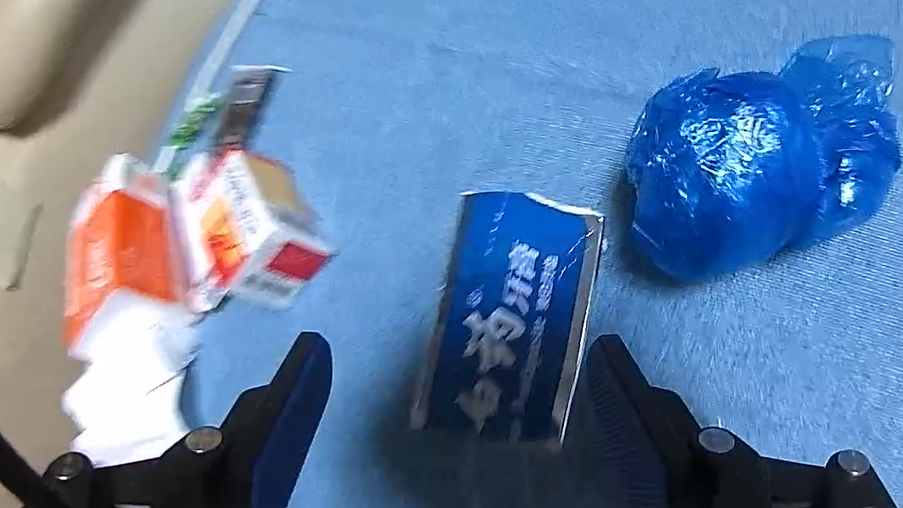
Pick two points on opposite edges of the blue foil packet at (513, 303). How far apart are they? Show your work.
Real size ≈ 8.4 cm
Endpoints: (484, 437), (538, 197)
Size in the image = sqrt((538 - 484)^2 + (437 - 197)^2) = 246 px
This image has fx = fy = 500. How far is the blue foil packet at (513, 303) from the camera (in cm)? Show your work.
Distance = focal length * real size / size in the image = 500 * 8.4 / 246 = 17.1 cm
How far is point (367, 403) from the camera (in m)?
0.221
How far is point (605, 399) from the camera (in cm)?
9.9
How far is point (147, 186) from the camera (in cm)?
31.6
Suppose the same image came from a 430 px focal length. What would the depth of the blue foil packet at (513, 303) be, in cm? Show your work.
Distance = focal length * real size / size in the image = 430 * 8.4 / 246 = 14.7 cm
